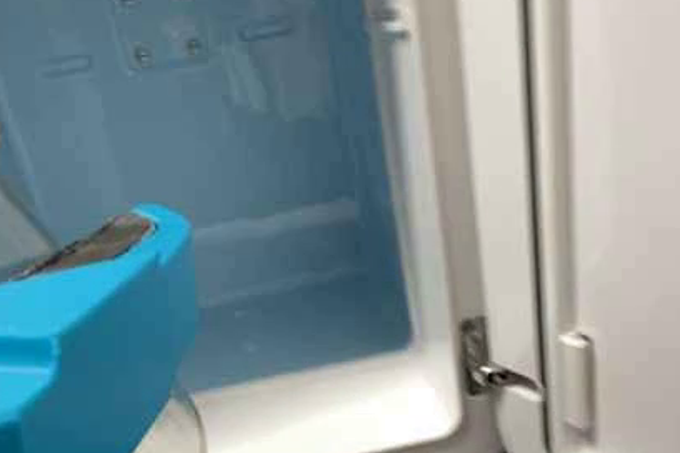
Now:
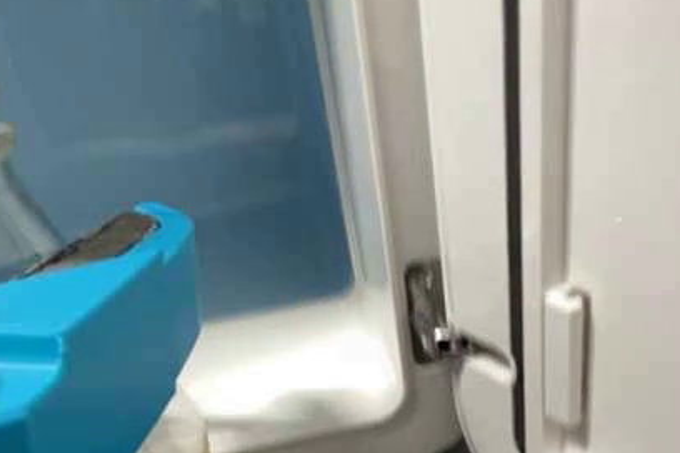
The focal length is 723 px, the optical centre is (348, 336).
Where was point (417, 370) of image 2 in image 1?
[469, 400]
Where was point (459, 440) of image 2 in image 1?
[502, 450]
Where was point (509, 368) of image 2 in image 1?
[538, 392]
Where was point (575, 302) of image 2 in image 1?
[581, 341]
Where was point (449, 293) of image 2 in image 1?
[493, 343]
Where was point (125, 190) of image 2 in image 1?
[234, 270]
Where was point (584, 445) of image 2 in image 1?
[593, 442]
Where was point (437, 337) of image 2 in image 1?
[485, 372]
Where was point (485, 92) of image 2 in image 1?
[516, 205]
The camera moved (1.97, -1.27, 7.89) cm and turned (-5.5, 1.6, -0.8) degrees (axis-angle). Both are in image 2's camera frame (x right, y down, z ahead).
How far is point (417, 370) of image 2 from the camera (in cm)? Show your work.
Same point in image 1: (469, 400)
Lens distortion: small
Without the rotation = (469, 400) rotated by (5.5, -1.6, 0.8) degrees = (447, 332)
Disparity in y = 332 - 370 = -38 px
Pixels from centre = 332 - 336 = -4 px
Depth = (focal length * move down - pixels from centre * move ahead) / disparity = (723 * (-1.27) - (-4) * 7.89) / (-38) = (-918.21 - (-31.56)) / (-38) = -886.65 / (-38) = 23.3 cm
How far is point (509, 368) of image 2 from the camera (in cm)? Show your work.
Same point in image 1: (538, 392)
Lens distortion: small
Without the rotation = (538, 392) rotated by (5.5, -1.6, 0.8) degrees = (516, 325)
Disparity in y = 325 - 368 = -43 px
Pixels from centre = 325 - 336 = -11 px
Depth = (focal length * move down - pixels from centre * move ahead) / disparity = (723 * (-1.27) - (-11) * 7.89) / (-43) = (-918.21 - (-86.79)) / (-43) = -831.42 / (-43) = 19.3 cm
